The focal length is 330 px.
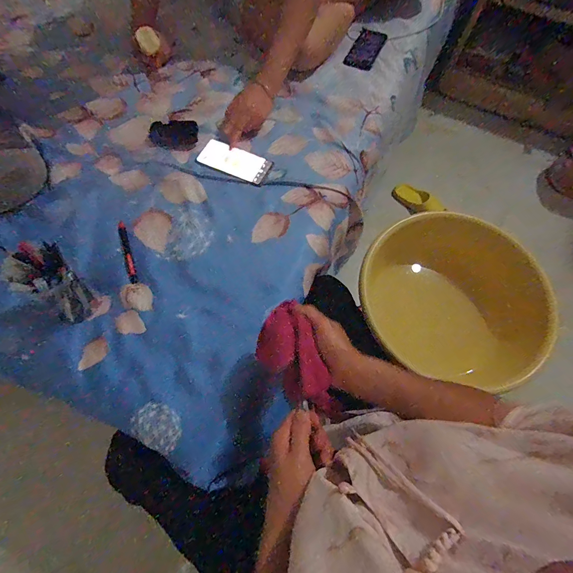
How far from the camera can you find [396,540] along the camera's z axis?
0.834 ft

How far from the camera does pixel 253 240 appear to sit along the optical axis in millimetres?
669

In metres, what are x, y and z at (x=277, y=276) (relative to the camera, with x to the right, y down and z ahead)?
(-0.017, -0.020, 0.641)

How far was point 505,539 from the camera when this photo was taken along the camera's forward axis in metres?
0.21

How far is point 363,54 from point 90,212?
81.4 cm

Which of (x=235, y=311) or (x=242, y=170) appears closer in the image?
(x=235, y=311)

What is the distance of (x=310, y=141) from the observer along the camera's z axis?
766mm

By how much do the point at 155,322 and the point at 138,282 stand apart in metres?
0.09

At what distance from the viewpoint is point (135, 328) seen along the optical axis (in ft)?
1.89

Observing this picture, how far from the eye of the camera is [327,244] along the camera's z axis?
0.69 metres

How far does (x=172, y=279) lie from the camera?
61.6 centimetres

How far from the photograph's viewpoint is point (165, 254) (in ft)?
2.08

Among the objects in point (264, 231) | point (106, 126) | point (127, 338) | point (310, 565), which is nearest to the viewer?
point (310, 565)

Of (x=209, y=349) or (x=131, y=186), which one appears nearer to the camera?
(x=209, y=349)

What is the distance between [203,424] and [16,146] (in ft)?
2.44

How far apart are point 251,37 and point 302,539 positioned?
1042mm

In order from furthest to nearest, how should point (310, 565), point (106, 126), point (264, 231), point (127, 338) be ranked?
point (106, 126), point (264, 231), point (127, 338), point (310, 565)

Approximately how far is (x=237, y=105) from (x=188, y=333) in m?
0.56

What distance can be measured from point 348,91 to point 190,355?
75.1 centimetres

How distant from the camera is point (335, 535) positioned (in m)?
0.28

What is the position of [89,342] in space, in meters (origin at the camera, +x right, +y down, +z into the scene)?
(-0.334, 0.096, 0.559)

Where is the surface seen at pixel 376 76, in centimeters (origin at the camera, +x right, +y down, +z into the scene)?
(23.8, -55.2, 86.6)

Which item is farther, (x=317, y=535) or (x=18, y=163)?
(x=18, y=163)
